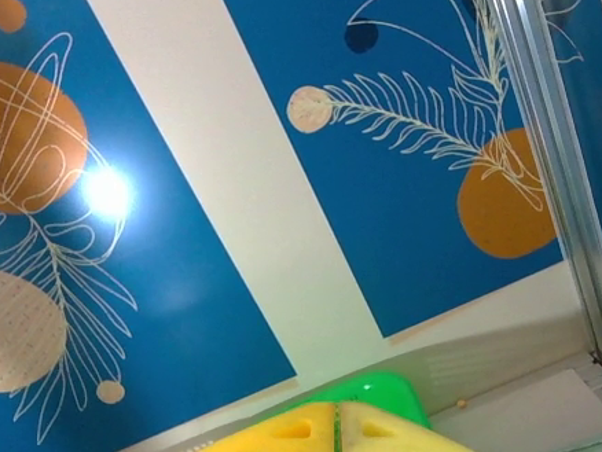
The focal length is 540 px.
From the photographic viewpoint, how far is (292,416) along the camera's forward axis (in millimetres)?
85

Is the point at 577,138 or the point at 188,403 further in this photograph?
the point at 188,403

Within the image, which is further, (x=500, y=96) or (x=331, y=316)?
(x=331, y=316)

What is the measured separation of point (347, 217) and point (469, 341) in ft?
0.801

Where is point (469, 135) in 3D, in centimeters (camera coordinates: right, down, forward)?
(19.3, -10.4, 61.1)

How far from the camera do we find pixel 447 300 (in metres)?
0.682

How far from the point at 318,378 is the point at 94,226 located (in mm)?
339

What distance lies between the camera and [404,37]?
0.574m

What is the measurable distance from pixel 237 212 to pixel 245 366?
0.210 meters

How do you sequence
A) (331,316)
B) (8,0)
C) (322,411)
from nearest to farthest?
1. (322,411)
2. (8,0)
3. (331,316)

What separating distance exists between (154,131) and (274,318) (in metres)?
0.265

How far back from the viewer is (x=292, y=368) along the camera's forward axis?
707mm

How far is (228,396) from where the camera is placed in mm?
717

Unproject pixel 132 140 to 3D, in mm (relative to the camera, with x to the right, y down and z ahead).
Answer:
(-183, -92, 601)

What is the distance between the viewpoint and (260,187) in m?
0.623

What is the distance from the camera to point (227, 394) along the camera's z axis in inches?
28.17

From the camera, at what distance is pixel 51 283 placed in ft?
2.141

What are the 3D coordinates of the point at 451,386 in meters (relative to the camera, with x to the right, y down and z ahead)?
(0.207, 0.222, 0.727)

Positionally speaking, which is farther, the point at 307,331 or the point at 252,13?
the point at 307,331

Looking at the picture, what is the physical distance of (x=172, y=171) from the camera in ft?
2.014

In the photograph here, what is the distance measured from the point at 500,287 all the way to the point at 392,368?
0.178 meters

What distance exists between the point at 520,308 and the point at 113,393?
1.778 feet

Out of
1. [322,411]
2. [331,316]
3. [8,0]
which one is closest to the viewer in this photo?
[322,411]
